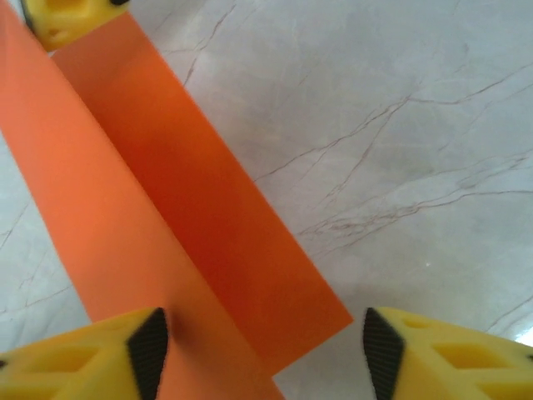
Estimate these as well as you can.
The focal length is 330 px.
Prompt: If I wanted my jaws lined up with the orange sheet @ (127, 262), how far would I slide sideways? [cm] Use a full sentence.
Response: The lateral offset of the orange sheet @ (127, 262) from the gripper fingertips is 5.2 centimetres to the left.

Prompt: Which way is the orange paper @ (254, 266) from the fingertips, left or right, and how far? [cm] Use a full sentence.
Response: With respect to the gripper tips, the lateral displacement of the orange paper @ (254, 266) is 0.3 centimetres to the left.

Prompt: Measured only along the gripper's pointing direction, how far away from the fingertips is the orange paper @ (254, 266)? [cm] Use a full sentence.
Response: Depth-wise, along the approach, the orange paper @ (254, 266) lies in front of the fingers by 3.1 centimetres.

